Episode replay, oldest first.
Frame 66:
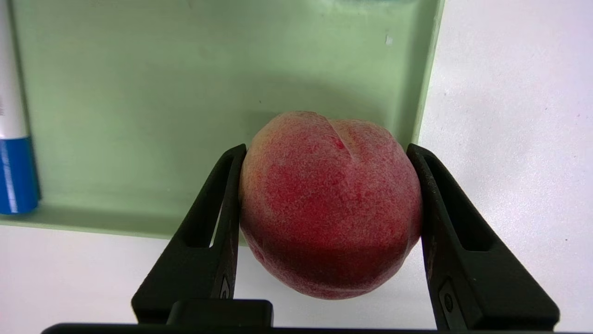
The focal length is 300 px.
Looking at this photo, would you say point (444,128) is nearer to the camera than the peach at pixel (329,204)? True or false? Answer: False
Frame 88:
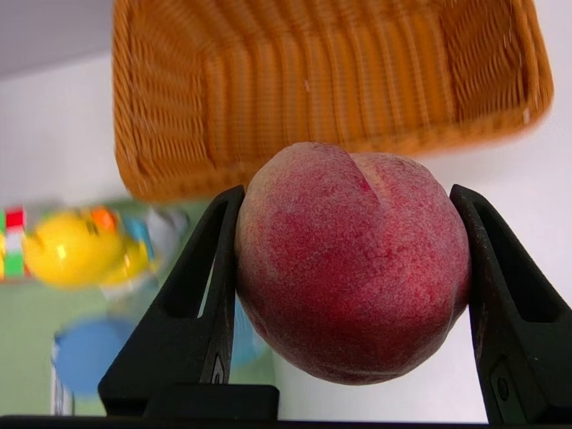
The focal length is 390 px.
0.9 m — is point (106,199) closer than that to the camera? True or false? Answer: True
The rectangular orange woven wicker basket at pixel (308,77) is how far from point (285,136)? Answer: Approximately 0.059 m
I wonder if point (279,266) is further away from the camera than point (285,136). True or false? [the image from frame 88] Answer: False
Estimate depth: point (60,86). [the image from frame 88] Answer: Approximately 0.436 m
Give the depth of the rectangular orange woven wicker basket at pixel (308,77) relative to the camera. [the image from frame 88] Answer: Approximately 0.347 m
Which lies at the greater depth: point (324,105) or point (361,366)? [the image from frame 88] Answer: Point (324,105)
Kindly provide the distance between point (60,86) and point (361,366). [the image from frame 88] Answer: Approximately 0.466 m
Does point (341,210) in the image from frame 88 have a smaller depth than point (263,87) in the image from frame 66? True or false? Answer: True
